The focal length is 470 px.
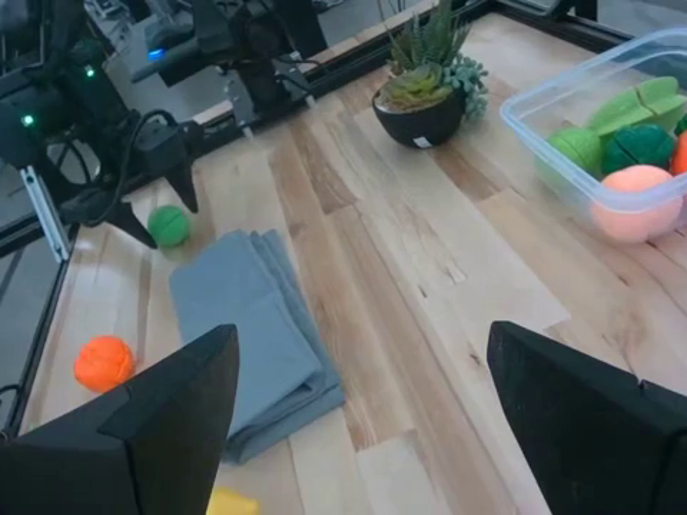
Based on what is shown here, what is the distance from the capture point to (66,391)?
45.8cm

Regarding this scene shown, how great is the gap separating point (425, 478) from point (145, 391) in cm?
26.2

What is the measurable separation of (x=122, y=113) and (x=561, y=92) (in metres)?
0.429

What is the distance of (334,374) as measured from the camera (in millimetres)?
347

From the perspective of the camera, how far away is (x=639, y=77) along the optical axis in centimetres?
48.8

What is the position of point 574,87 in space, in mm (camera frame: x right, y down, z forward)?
(202, -148, 415)

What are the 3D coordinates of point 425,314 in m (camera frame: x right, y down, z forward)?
(0.065, 0.045, 0.375)

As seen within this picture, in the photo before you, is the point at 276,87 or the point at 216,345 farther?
the point at 276,87

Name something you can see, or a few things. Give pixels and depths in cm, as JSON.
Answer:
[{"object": "pale pink ball", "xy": [634, 198], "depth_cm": 30.0}]

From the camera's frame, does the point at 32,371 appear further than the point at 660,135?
Yes

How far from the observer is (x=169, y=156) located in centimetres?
49.7

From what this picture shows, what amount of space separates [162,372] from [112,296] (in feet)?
1.748

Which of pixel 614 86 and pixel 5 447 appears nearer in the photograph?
pixel 5 447

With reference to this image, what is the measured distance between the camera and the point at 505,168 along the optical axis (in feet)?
1.513

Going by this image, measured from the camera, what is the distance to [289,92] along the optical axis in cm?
71.6

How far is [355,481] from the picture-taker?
30.2cm

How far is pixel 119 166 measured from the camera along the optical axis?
0.489 m

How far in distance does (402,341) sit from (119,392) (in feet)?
1.014
